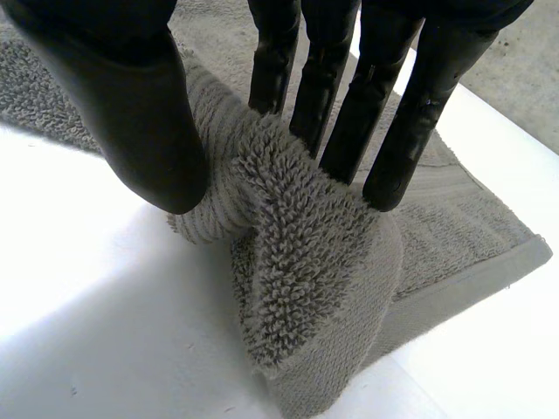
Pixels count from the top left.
camera to the spot at pixel (x=94, y=333) distance pls
Report lengths in inches. A rough figure will do. Reply in plain English. -> Depth: 4 inches.
camera to the spot at pixel (x=240, y=82) distance pls
Report lengths in inches. A rough figure will do. Reply in plain English. -> Depth: 10 inches.
camera to the spot at pixel (x=463, y=299) distance pls
Report lengths in inches. A rough figure will do. Reply in plain English. -> Depth: 7 inches.
camera to the spot at pixel (x=152, y=222) distance pls
Report lengths in inches. A rough figure will do. Reply in plain English. -> Depth: 6 inches.
camera to the spot at pixel (x=63, y=265) distance pls
Report lengths in inches. A rough figure will do. Reply in plain English. -> Depth: 5 inches.
camera to the spot at pixel (x=458, y=140) distance pls
Report lengths in inches. A rough figure will do. Reply in plain English. -> Depth: 14 inches.
How much is the distance from the spot at pixel (x=152, y=222) to the spot at pixel (x=24, y=283), in inches? A rough figure will do. Reply in plain English. -> I get 2 inches.
